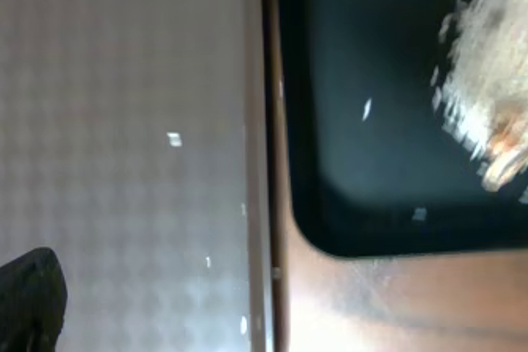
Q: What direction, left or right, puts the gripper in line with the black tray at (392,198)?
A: right
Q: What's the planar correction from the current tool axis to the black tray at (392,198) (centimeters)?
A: 4.4 right / 8.3 down
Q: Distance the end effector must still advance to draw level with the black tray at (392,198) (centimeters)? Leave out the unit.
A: 15.0
